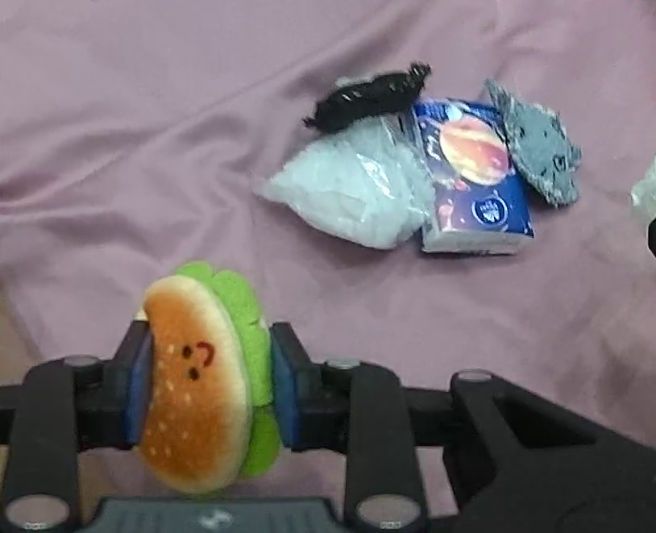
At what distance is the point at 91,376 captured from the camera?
0.102m

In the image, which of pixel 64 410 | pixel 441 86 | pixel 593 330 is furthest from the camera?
pixel 441 86

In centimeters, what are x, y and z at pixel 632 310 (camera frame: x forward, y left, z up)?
(27.4, -15.4, -2.6)

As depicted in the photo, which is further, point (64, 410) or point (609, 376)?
point (609, 376)

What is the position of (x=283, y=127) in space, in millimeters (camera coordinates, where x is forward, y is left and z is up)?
(291, 21, 69)

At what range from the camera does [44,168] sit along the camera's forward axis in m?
0.267

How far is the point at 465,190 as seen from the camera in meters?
0.265

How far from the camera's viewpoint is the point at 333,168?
256 mm

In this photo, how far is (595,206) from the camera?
0.299 m

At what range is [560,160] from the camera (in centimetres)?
28.7

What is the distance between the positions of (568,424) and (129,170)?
0.238 metres

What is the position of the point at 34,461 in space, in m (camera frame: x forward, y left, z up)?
(0.068, 0.036, -0.026)

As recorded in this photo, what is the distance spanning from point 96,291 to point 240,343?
0.136 m

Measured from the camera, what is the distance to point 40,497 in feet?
0.201

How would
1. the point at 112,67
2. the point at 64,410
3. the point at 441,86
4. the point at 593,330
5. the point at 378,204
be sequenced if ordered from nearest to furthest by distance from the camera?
the point at 64,410 → the point at 378,204 → the point at 593,330 → the point at 112,67 → the point at 441,86

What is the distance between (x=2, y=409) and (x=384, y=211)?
0.605 ft

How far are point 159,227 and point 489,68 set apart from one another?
21.0 centimetres

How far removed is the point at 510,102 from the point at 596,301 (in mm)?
109

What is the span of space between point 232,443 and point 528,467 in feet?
0.272

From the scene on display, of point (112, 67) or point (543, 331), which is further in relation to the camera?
point (112, 67)

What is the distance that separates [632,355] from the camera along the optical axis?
266mm

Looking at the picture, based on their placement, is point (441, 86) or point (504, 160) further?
point (441, 86)

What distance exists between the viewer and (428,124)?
0.904 ft
